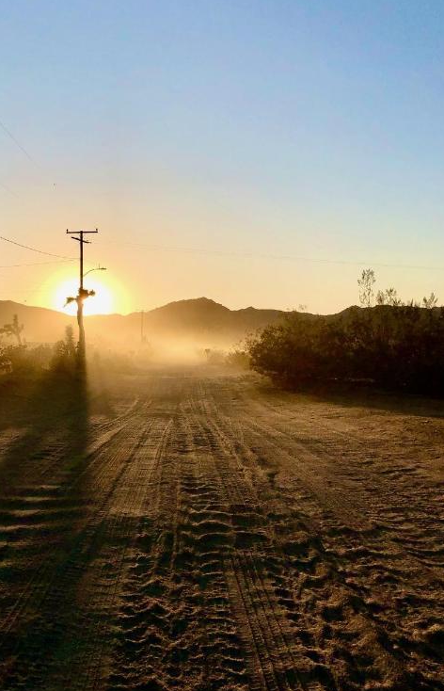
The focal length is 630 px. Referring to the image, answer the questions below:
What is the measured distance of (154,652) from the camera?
3913 millimetres

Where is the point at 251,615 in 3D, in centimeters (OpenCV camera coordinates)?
(21, 192, 448)

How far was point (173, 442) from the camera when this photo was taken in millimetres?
11738

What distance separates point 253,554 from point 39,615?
6.77 ft

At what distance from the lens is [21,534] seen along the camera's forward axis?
612 centimetres

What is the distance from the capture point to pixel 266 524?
6607 millimetres

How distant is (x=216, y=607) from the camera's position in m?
4.60

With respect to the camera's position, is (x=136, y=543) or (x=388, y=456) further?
(x=388, y=456)

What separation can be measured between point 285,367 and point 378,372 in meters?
3.89

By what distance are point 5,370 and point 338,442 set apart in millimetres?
15296

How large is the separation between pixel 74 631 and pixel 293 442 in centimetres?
817

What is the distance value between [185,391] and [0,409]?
8.41 metres

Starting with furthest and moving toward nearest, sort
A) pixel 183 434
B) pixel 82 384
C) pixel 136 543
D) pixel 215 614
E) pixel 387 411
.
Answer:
pixel 82 384 → pixel 387 411 → pixel 183 434 → pixel 136 543 → pixel 215 614

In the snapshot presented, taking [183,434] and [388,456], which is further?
[183,434]

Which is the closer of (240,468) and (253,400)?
(240,468)

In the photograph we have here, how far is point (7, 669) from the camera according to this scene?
11.9 feet

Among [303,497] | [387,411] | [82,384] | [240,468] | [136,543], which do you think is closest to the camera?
[136,543]

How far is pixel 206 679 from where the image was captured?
362cm

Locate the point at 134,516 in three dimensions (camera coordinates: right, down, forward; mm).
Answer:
(-947, 1860, 6822)

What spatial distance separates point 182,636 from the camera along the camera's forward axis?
13.6ft

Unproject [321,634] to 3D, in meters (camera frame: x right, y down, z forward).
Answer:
(0.66, 1.93, 4.23)

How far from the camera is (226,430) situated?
13.5 m

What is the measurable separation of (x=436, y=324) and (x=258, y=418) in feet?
34.1
